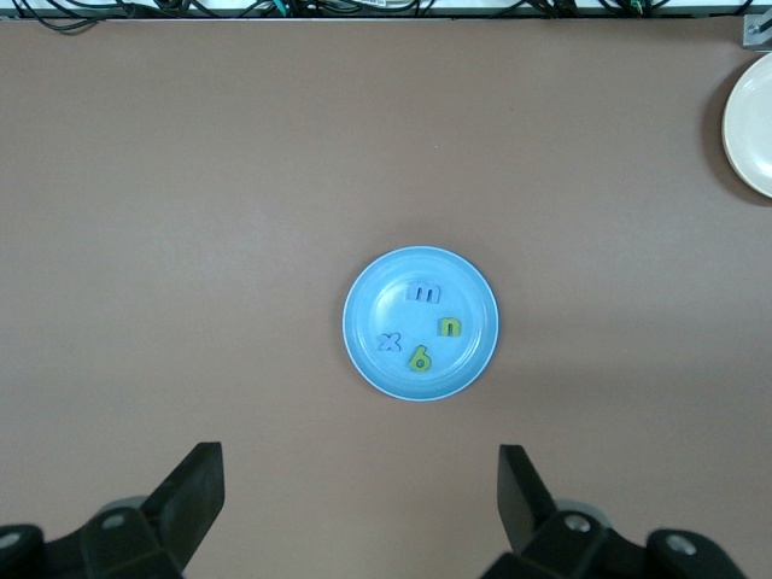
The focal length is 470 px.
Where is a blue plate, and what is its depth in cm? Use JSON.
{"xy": [419, 313], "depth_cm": 62.0}
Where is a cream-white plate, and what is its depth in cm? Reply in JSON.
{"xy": [749, 105], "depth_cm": 60.4}
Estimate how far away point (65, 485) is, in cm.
63.6
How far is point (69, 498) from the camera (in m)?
0.636
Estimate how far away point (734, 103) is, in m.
0.600
